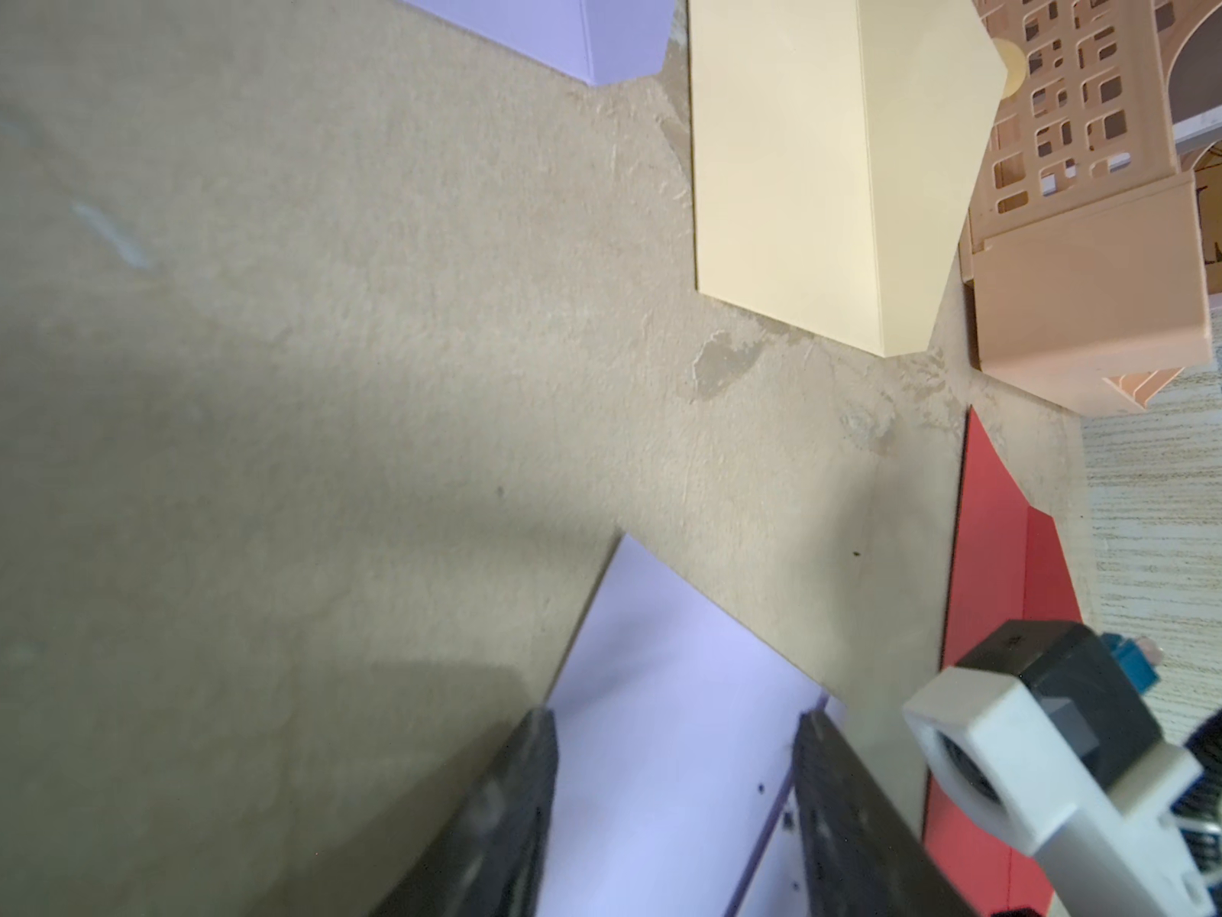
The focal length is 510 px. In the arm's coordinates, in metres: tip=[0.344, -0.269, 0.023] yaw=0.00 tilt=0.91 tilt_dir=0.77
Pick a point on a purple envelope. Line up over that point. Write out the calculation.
Purple envelope: pixel (604, 40)
Spot straight below the gripper: (637, 715)
Gap right in the image ≈ -0.008 m
Gap up in the image ≈ 0.139 m
Image right, in the arm's axes = (cos(yaw), sin(yaw)) = (cos(0.00), sin(0.00)) = (1.000, 0.000)
Image up, in the arm's axes = (-sin(yaw), cos(yaw)) = (0.000, 1.000)
Move = gap right × image right + gap up × image up = -0.008 × (1.000, 0.000) + 0.139 × (0.000, 1.000) = (-0.008, 0.139) m
Goal = tip + move = (0.344, -0.269) + (-0.008, 0.139) = (0.336, -0.130) m
Length of the move = √((-0.008)² + 0.139²) = 0.139 m
Lined up before moving (within 0.02 m)? 0.139 ≥ 0.02, so no
